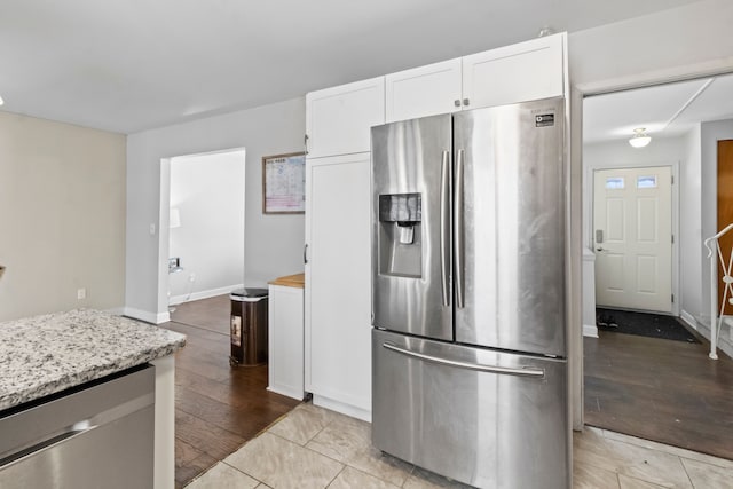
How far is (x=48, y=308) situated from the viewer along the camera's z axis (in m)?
4.07

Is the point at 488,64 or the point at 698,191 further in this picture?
the point at 698,191

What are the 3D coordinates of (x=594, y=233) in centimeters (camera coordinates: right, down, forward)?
(355, -18, 530)

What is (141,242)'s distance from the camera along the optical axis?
4629 mm

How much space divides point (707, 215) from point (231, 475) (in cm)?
545

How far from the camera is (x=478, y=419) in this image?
1595 millimetres

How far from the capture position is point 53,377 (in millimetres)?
806

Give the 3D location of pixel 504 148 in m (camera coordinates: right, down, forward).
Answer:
(0.63, -0.44, 1.56)

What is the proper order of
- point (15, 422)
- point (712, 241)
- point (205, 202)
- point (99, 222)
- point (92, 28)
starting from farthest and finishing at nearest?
point (205, 202) > point (99, 222) > point (712, 241) > point (92, 28) > point (15, 422)

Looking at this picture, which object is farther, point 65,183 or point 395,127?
point 65,183

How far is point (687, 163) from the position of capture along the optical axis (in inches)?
179

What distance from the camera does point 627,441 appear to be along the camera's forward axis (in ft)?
6.80

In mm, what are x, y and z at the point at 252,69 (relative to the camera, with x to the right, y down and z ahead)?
(-913, -1404, 2736)

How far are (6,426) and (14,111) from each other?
4653 mm

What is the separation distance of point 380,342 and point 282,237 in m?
1.94

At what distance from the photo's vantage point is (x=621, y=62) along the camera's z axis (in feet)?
6.87

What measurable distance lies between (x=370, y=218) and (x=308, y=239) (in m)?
0.55

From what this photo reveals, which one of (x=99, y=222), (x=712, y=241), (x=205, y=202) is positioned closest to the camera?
(x=712, y=241)

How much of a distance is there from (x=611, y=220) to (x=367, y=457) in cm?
519

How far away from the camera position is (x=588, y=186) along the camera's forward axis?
5.30 metres

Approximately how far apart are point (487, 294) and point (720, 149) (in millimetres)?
4489

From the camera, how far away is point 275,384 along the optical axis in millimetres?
2682

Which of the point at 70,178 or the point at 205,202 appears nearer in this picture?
the point at 70,178
